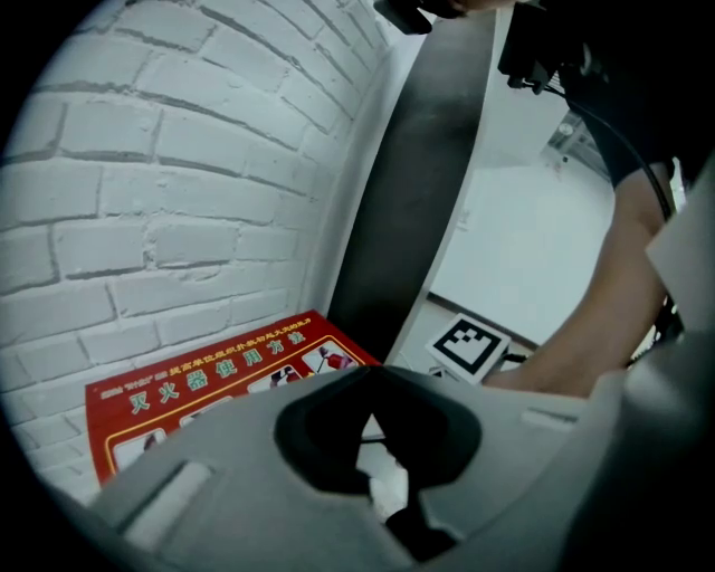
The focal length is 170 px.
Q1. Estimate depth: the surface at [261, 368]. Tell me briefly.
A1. It's roughly 179 mm from the lens.

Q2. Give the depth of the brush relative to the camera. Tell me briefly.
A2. I don't see any brush in this image.

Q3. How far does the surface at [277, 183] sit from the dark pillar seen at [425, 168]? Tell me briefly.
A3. I'd say 283 mm.

